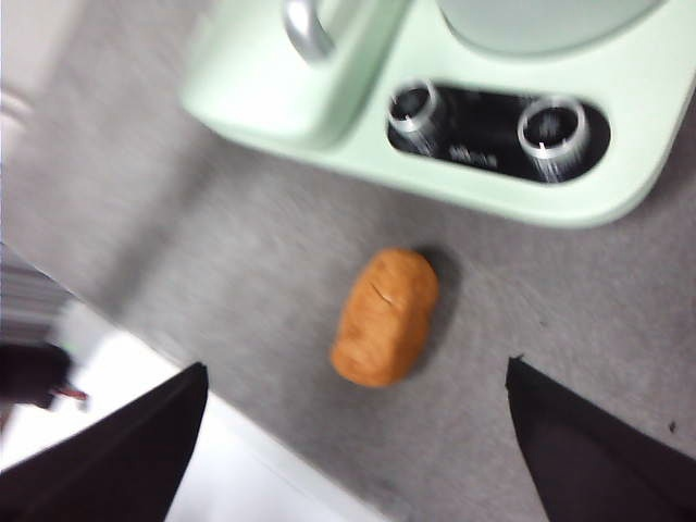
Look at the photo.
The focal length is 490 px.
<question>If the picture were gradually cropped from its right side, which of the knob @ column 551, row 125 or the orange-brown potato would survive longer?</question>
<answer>The orange-brown potato</answer>
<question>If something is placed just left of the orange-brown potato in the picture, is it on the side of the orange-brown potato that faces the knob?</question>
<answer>No</answer>
